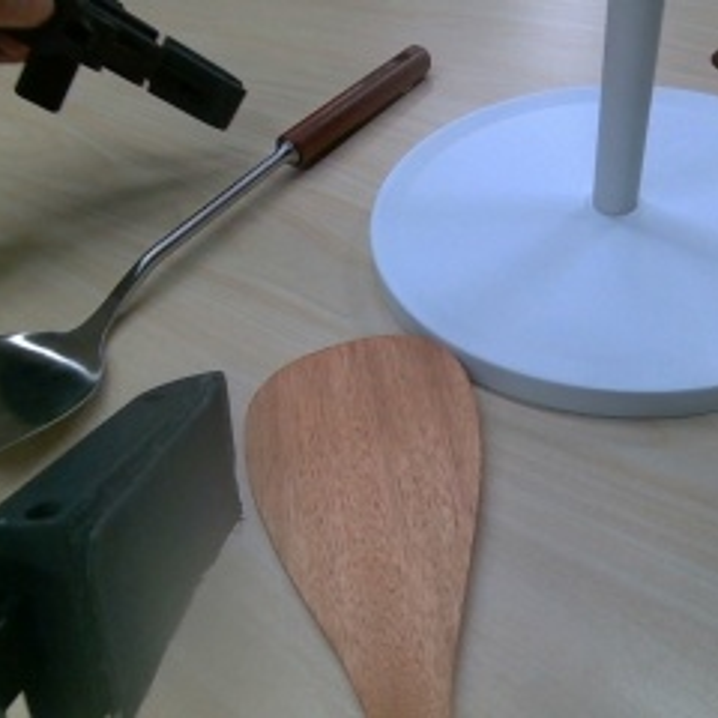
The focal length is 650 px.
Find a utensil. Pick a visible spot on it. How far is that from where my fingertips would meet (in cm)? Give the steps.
Where the fingertips would meet: at (510, 406), depth ≈ 11.2 cm
Utensil: at (360, 423), depth ≈ 20.9 cm
Ahead = object depth - fingertip depth = 20.9 - 11.2 = 9.7 cm
Right of the fingertips ≈ -4.0 cm
Down from the fingertips ≈ 1.2 cm
Distance = √(ahead² + right² + down²) = √(9.7² + (-4.0)² + 1.2²) = 10.6 cm
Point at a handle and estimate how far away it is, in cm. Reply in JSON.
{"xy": [369, 97], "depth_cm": 34.9}
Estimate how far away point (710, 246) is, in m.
0.25
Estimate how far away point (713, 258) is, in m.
0.24
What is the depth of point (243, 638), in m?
0.17
